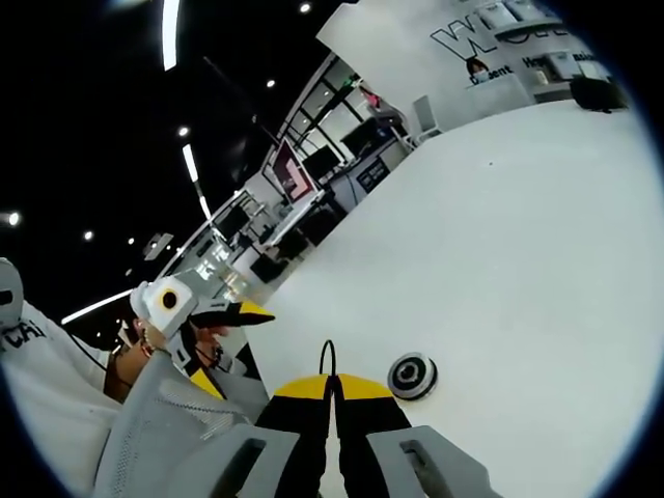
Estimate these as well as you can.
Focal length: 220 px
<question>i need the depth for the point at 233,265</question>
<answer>Roughly 143.3 in.</answer>
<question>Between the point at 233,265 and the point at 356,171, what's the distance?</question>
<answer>Roughly 107.5 in.</answer>
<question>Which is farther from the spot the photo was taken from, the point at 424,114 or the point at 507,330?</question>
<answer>The point at 424,114.</answer>
